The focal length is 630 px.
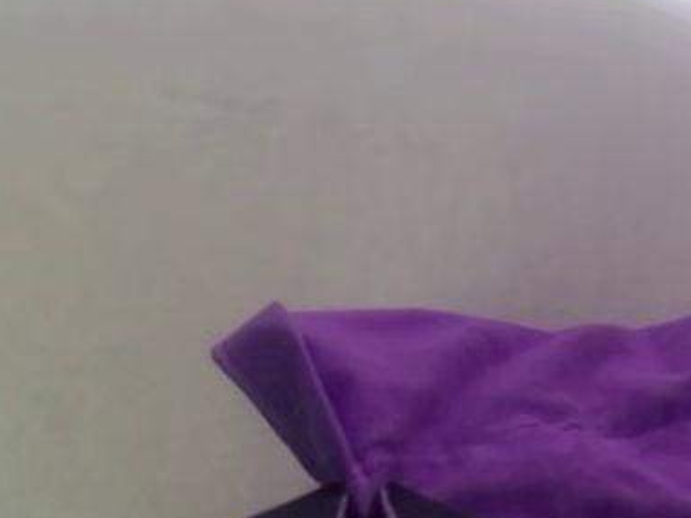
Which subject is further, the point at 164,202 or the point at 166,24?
the point at 166,24

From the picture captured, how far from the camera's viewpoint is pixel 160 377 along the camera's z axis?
0.771 ft

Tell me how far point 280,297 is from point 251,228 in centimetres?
3.3

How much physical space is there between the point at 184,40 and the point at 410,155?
128 millimetres

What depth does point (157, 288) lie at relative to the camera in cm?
24.8

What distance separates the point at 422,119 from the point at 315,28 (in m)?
0.074

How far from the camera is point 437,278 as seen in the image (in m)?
0.259

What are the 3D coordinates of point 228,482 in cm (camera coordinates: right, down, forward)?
(-4.5, 8.3, 22.2)

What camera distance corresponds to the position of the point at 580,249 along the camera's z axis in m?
0.270

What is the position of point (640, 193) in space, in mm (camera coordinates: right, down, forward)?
(145, -35, 285)

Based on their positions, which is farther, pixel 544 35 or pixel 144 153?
pixel 544 35

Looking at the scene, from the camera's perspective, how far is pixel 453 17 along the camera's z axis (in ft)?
1.032

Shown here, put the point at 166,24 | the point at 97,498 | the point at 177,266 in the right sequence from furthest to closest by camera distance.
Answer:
1. the point at 166,24
2. the point at 177,266
3. the point at 97,498

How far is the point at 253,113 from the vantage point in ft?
0.926

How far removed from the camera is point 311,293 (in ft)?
0.828

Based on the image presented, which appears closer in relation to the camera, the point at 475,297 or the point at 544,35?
the point at 475,297

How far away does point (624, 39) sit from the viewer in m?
0.324

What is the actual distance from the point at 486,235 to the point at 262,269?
0.318ft

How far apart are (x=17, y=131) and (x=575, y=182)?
0.268 metres

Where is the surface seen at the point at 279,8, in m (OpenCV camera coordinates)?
(-0.035, -0.131, 0.308)

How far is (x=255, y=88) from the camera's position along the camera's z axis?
28.7 centimetres

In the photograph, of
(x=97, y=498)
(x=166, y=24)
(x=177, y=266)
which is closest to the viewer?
(x=97, y=498)

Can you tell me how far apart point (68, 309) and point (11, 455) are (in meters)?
0.065
